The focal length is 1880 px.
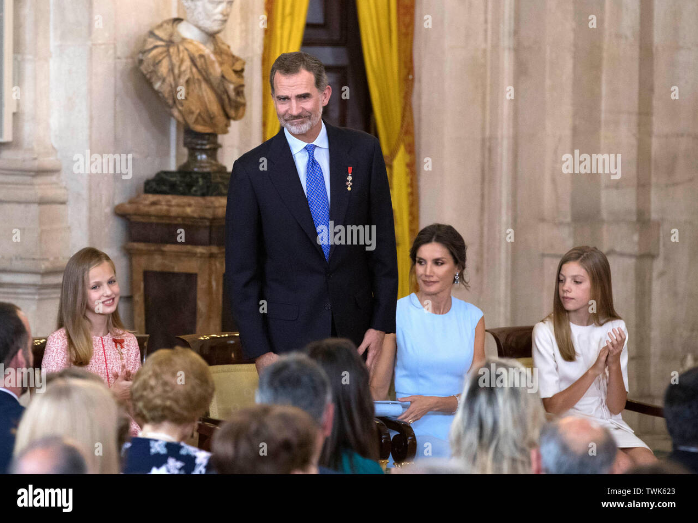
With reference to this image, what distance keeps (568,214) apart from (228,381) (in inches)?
196

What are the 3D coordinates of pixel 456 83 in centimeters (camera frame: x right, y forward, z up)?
(75, 1309, 124)

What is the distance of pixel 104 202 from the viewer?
38.4 feet

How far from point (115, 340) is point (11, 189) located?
382 cm

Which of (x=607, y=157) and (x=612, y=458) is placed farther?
(x=607, y=157)

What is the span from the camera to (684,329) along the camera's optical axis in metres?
12.5

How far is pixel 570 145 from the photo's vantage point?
40.5 feet

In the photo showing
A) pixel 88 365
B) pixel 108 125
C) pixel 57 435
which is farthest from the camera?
pixel 108 125

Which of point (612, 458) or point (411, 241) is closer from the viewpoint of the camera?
point (612, 458)

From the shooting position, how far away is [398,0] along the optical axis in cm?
1317

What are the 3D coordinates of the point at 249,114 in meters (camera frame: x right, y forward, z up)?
(-0.70, 13.26, 1.04)

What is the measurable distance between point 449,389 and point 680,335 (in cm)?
510

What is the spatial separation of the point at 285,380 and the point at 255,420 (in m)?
0.79

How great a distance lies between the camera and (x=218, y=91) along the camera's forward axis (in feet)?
37.8

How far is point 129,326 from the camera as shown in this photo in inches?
474

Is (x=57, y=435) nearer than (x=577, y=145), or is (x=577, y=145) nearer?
(x=57, y=435)

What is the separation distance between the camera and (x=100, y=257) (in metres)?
7.54

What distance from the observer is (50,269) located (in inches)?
440

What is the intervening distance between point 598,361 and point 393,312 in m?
1.04

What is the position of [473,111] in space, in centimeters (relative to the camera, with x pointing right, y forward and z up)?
(87, 1318, 105)

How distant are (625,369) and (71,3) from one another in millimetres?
4969

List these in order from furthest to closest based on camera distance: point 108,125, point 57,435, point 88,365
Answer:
1. point 108,125
2. point 88,365
3. point 57,435

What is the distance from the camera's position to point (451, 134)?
13212 millimetres
